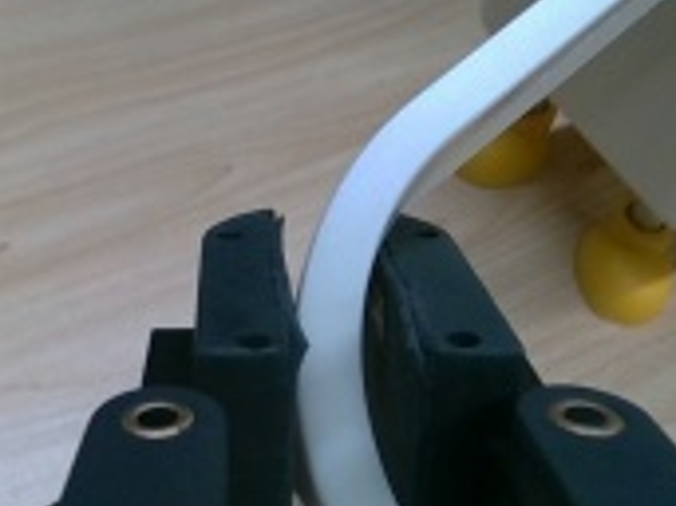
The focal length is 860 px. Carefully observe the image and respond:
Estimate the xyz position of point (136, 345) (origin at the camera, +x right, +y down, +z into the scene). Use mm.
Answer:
(-74, 34, 305)

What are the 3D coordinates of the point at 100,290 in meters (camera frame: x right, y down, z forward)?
(-0.090, 0.014, 0.316)

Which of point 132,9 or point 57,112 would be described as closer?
point 57,112

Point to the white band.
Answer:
(341, 270)

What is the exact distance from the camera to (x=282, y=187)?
1.182ft

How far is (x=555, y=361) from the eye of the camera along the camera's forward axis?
332mm

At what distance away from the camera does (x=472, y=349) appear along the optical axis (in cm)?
7.9

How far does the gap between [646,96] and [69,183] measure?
0.216m

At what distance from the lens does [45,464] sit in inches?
10.80

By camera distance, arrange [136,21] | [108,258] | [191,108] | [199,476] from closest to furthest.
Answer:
1. [199,476]
2. [108,258]
3. [191,108]
4. [136,21]

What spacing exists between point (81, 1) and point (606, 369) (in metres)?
0.290

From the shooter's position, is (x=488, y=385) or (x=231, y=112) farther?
(x=231, y=112)

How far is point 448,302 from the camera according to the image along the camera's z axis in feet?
0.287

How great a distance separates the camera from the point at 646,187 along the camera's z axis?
0.286 m

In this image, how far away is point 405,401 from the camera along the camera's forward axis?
0.084m

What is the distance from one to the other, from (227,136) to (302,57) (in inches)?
2.53

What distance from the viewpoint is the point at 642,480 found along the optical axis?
66 millimetres

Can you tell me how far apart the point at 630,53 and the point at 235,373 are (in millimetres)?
226
